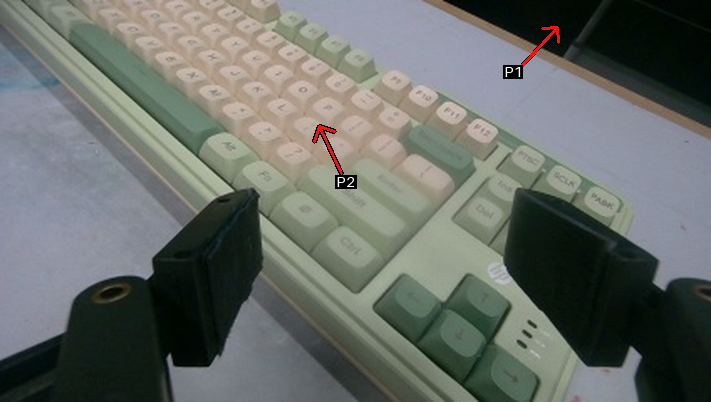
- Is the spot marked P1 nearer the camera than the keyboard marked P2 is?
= Nope
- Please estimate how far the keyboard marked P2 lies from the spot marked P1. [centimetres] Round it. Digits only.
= 163
